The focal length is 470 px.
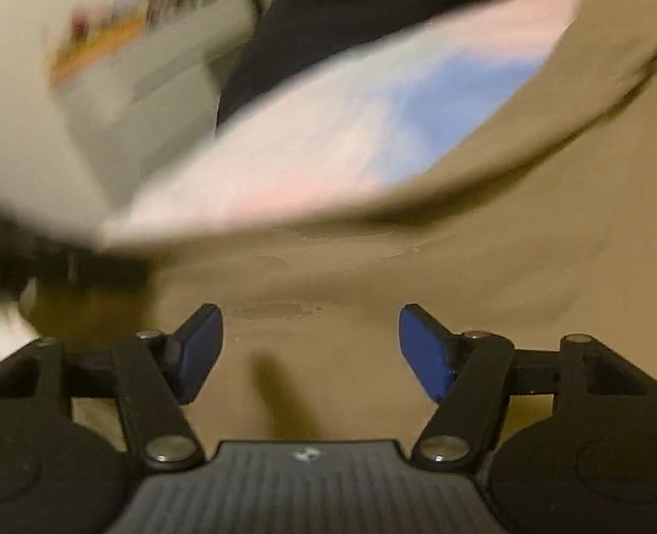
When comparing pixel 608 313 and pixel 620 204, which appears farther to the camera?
pixel 620 204

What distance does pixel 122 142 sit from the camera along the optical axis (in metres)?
1.10

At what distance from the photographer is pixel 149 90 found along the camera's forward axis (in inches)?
43.47

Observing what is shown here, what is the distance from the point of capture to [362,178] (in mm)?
321

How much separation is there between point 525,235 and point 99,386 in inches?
7.49

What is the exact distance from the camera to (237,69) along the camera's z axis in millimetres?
576

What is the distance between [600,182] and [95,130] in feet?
4.03

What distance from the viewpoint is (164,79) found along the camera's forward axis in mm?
1131

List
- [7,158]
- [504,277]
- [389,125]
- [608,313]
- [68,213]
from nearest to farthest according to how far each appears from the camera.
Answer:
[608,313] < [504,277] < [389,125] < [7,158] < [68,213]

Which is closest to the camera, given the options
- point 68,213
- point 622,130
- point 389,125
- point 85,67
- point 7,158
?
point 622,130

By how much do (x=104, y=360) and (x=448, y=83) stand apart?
0.38 metres

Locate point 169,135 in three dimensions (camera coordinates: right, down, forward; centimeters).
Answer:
(-43.5, -35.4, 119.0)

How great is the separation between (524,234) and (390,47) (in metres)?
0.36

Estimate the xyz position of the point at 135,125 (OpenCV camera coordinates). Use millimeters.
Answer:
(-505, -362, 1109)

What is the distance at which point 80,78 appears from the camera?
99.7 centimetres

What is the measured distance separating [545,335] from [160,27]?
4.082 feet

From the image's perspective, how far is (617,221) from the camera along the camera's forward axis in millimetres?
194

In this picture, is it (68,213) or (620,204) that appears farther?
(68,213)

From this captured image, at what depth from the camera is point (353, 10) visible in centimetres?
50.8

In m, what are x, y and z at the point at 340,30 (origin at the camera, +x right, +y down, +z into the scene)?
(0.017, -0.284, 0.514)

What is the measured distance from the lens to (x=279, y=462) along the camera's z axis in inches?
2.31

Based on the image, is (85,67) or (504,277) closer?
(504,277)

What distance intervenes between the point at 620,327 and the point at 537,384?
0.10m
